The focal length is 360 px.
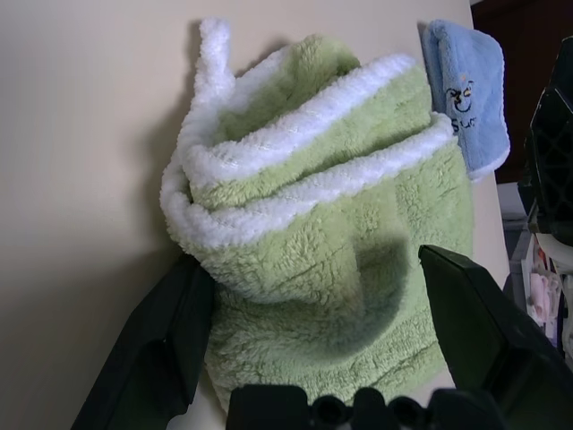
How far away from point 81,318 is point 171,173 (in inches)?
1.91

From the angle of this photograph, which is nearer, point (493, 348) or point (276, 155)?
point (493, 348)

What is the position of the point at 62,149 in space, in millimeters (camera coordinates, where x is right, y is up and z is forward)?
(-62, 19, 95)

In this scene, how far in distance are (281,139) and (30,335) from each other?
84 mm

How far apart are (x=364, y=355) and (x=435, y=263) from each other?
1.64 inches

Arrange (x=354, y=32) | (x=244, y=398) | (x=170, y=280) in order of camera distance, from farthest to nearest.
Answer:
(x=354, y=32) → (x=170, y=280) → (x=244, y=398)

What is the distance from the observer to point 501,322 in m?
0.078

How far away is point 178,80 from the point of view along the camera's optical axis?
5.00 inches

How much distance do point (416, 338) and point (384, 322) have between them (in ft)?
0.081

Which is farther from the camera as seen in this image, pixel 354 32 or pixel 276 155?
pixel 354 32

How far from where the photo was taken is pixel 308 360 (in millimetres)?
113

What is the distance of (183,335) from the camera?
0.275 feet

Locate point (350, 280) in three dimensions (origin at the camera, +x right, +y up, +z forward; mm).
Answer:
(20, -19, 111)

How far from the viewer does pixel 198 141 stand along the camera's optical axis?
0.114m

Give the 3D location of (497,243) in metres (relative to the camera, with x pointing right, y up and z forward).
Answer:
(0.352, -0.038, 0.591)

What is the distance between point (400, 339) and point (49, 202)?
4.90 inches

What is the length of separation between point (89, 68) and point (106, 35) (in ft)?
0.046

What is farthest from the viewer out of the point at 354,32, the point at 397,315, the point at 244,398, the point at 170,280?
the point at 354,32

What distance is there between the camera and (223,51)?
5.37 inches

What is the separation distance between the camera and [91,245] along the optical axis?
97 millimetres

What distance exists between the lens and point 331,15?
0.750 ft

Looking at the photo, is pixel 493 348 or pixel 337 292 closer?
pixel 493 348

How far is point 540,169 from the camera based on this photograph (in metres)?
0.244
